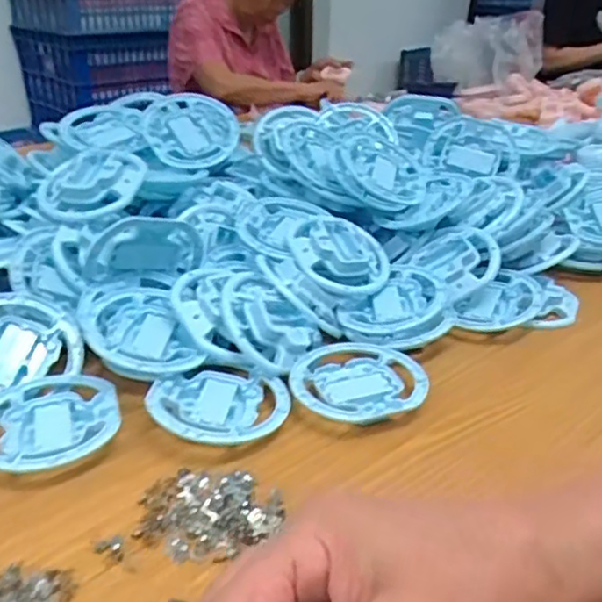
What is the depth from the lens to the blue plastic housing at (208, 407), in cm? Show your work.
Edges: (144, 397), (288, 415)
Actual span across the view ≈ 10.6 cm
Span in pixels = √((288 - 144)² + (415 - 397)²) = 145 px
Focal length ≈ 640 px
Depth = focal length · actual span / span in pixels = 640 · 10.6 / 145 = 46.8 cm
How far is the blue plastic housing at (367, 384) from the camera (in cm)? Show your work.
Edges: (288, 381), (429, 381)
Actual span across the view ≈ 11.1 cm
Span in pixels = 429 - 288 = 141 px
Depth = focal length · actual span / span in pixels = 640 · 11.1 / 141 = 50.4 cm
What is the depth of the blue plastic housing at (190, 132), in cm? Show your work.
Edges: (140, 130), (239, 130)
Actual span across the view ≈ 10.8 cm
Span in pixels = 239 - 140 = 99 px
Depth = focal length · actual span / span in pixels = 640 · 10.8 / 99 = 69.8 cm
